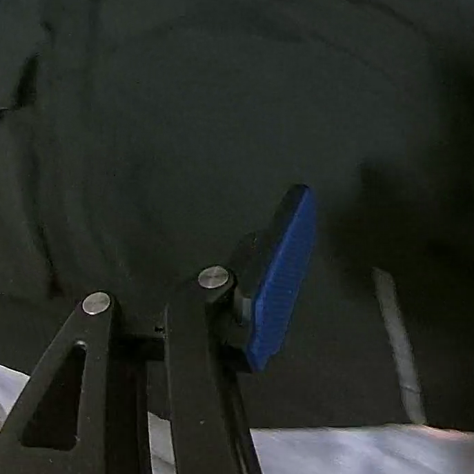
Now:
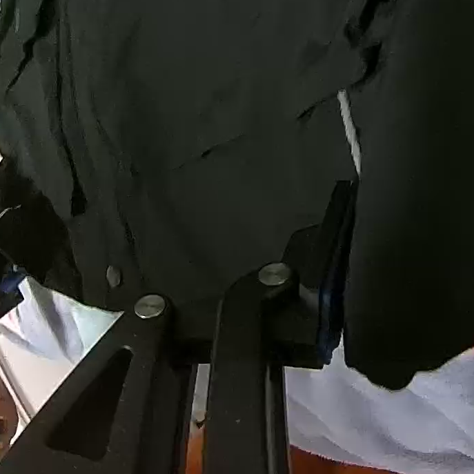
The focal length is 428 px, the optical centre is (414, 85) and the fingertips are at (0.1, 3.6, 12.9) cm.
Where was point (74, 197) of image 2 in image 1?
[51, 288]
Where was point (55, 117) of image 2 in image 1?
[29, 201]
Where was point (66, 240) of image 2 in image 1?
[35, 320]
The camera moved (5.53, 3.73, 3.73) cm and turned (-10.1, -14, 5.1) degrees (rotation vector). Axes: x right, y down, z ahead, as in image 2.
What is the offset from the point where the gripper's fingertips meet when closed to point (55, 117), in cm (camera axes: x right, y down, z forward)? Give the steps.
Same point in image 1: (29, 201)
Lens distortion: large, but it has little effect on this depth
Without the rotation = (29, 201) rotated by (10.1, 14, -5.1) degrees = (201, 134)
Parallax in x = 201 − 55 = 146 px
Pixels from centre = 201 − 414 = -213 px
Depth = (focal length × move right − pixels from centre × move ahead) / parallax = (428 × 5.53 − (-213) × 3.73) / 146 = (2366.84 − (-794.49)) / 146 = 3161.33 / 146 = 21.7 cm
Right of the camera ≈ -24.9 cm
Down from the camera ≈ 2.2 cm
Offset = (right, down, depth) − fingertips = (-24.9, 2.2, 21.7) − (0.1, 3.6, 12.9) = (-25.0, -1.4, 8.8) cm
Between the fingers? no
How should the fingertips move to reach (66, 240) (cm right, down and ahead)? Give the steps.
Same point in image 1: (35, 320)
Lens distortion: large, but it has little effect on this depth
Without the rotation = (35, 320) rotated by (10.1, 14, -5.1) degrees = (223, 225)
Parallax in x = 223 − 66 = 157 px
Pixels from centre = 223 − 414 = -191 px
Depth = (focal length × move right − pixels from centre × move ahead) / parallax = (428 × 5.53 − (-191) × 3.73) / 157 = (2366.84 − (-712.43)) / 157 = 3079.27 / 157 = 19.6 cm
Right of the camera ≈ -22.8 cm
Down from the camera ≈ 10.2 cm
Offset = (right, down, depth) − fingertips = (-22.8, 10.2, 19.6) − (0.1, 3.6, 12.9) = (-22.9, 6.6, 6.7) cm
Between the fingers? no
